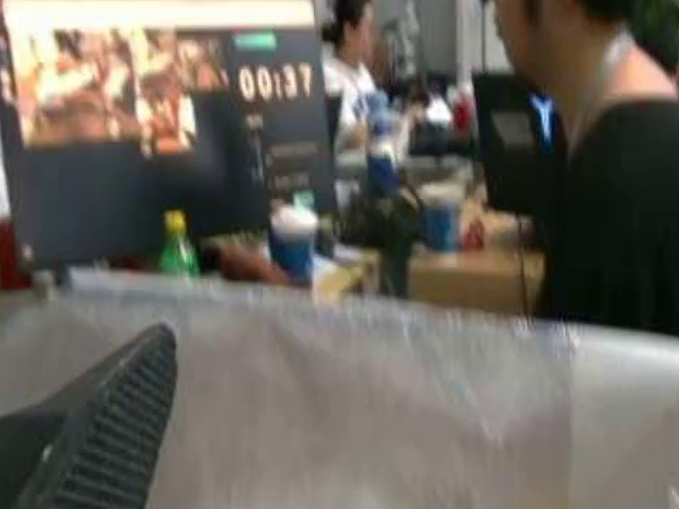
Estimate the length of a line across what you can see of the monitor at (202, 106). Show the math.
Physical size ~ 58.2 cm
Opposite edges: (0, 130), (323, 92)
Apparent size = sqrt((323 - 0)**2 + (130 - 92)**2) = 325 px
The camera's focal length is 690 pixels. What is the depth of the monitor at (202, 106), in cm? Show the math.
Distance = focal length * physical size / apparent size = 690 * 58.2 / 325 = 123.6 cm
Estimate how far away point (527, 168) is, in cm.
145.8
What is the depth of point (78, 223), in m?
1.179
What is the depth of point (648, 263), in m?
0.764
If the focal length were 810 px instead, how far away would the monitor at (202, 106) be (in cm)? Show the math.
Distance = focal length * physical size / apparent size = 810 * 58.2 / 325 = 145.1 cm
